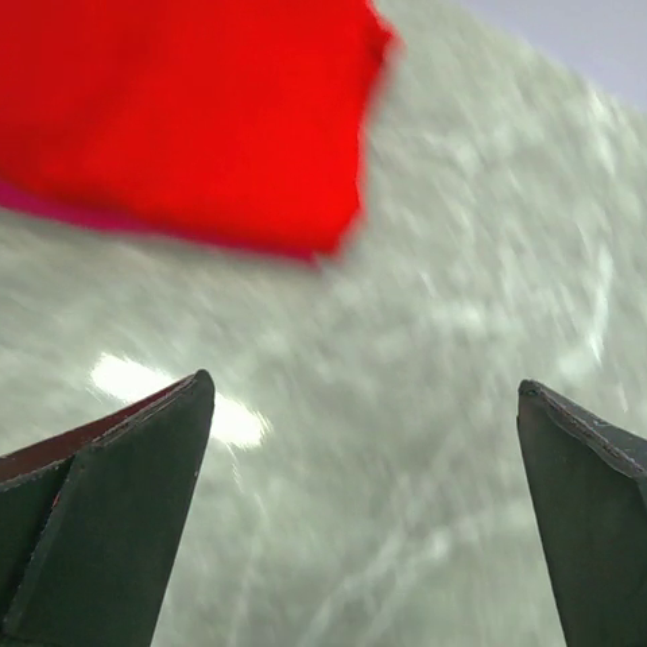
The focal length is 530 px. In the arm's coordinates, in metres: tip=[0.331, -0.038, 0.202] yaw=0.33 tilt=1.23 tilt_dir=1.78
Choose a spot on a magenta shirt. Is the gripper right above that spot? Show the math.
Magenta shirt: pixel (10, 189)
Where the gripper would land: (273, 452)
Gap right in the picture ≈ -0.160 m
Gap up in the picture ≈ 0.133 m
Picture right, in the arm's axes = (cos(yaw), sin(yaw)) = (cos(0.33), sin(0.33)) = (0.946, 0.324)
Picture up, in the arm's axes = (-sin(yaw), cos(yaw)) = (-0.324, 0.946)
Move = gap right × picture right + gap up × picture up = -0.160 × (0.946, 0.324) + 0.133 × (-0.324, 0.946) = (-0.194, 0.074) m
Goal = tip + move = (0.331, -0.038) + (-0.194, 0.074) = (0.137, 0.036) m
Distance to move = √((-0.194)² + 0.074²) = 0.208 m
Lined up (within 0.02 m)? 0.208 ≥ 0.02, so no
